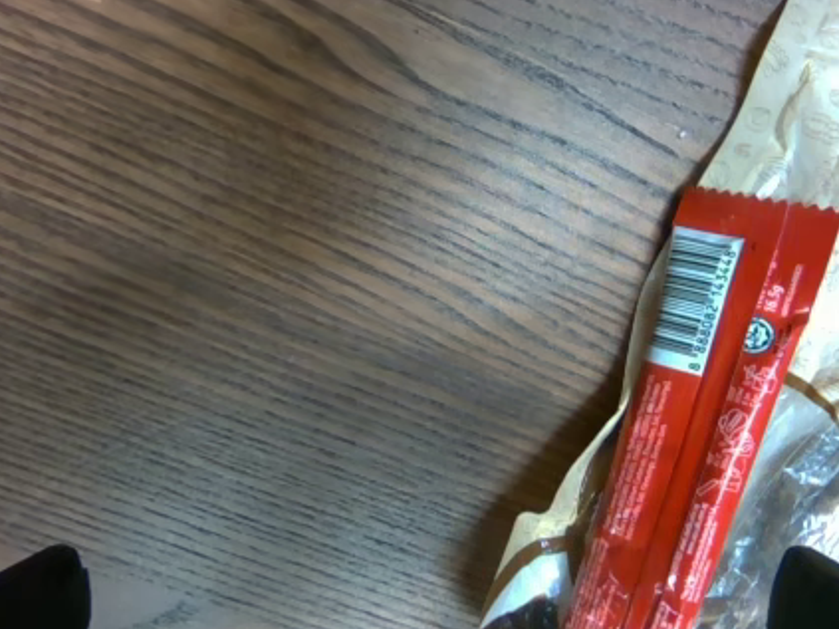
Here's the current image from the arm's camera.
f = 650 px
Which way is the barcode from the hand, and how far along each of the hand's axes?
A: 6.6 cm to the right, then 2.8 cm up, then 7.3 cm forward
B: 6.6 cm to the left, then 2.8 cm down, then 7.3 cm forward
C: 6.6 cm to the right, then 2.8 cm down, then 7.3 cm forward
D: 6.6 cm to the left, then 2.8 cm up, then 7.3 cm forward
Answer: A
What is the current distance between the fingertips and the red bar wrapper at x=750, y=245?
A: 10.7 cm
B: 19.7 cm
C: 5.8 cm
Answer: A
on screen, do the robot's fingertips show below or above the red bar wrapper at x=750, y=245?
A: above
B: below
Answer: B
